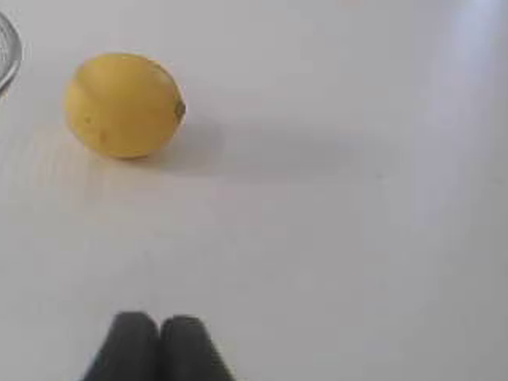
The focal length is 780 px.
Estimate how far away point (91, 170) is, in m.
0.419
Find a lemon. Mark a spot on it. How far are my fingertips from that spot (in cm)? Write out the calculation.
Where the fingertips would meet: at (154, 374), depth ≈ 12.0 cm
Lemon: at (123, 100), depth ≈ 41.7 cm
Ahead = object depth − fingertip depth = 41.7 − 12.0 = 29.7 cm
Right of the fingertips ≈ -1.8 cm
Down from the fingertips ≈ -6.7 cm
Total distance = √(ahead² + right² + down²) = √(29.7² + (-1.8)² + (-6.7)²) = 30.5 cm
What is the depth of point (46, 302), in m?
0.340
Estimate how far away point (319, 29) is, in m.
0.557
